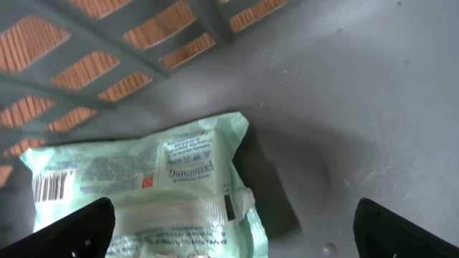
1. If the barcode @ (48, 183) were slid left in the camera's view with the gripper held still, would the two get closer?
no
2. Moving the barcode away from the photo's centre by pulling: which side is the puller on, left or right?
left
